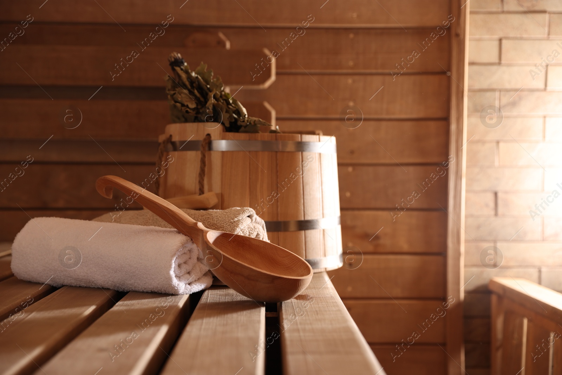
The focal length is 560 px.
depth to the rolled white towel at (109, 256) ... 789 mm
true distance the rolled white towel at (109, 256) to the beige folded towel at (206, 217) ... 152 mm
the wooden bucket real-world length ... 331 mm
